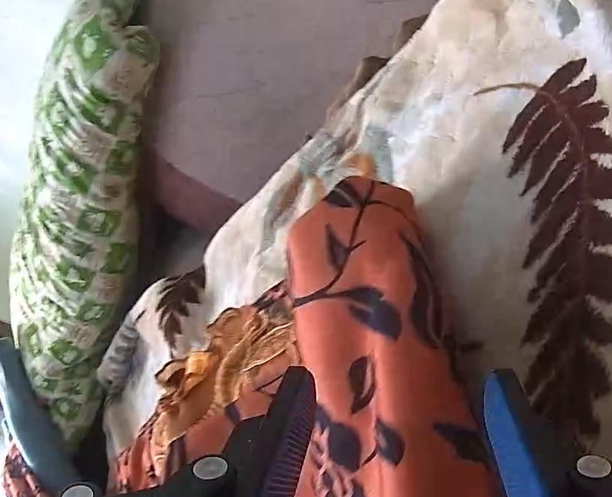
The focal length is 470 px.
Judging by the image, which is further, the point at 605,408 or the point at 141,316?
the point at 141,316

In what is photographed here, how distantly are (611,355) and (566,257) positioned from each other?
0.044 m

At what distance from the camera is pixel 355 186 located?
0.674 feet

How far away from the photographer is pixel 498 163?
20.3 centimetres

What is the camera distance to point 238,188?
47.4cm

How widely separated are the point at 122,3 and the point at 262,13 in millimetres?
137

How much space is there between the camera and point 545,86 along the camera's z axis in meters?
0.193

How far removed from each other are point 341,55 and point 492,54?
16.1cm

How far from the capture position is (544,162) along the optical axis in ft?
0.598

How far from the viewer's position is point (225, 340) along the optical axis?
0.330m

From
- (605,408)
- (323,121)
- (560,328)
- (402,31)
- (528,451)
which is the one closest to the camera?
(528,451)

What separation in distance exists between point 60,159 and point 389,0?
32.6 centimetres

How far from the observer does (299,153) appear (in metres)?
0.363

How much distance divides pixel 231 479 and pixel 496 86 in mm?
222

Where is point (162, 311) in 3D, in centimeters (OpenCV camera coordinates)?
(-14.2, 6.0, 44.2)

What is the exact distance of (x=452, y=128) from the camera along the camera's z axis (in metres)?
0.238

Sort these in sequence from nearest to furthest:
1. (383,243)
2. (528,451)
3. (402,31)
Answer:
(528,451), (383,243), (402,31)

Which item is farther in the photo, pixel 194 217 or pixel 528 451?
pixel 194 217

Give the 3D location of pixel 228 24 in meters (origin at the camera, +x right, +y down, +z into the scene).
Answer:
(-0.073, -0.191, 0.369)

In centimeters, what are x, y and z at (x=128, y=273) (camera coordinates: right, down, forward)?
(-20.5, 2.7, 50.8)

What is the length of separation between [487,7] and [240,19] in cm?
21.6

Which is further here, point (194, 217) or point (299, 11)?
point (194, 217)

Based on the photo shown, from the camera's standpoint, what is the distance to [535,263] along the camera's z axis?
6.78 inches
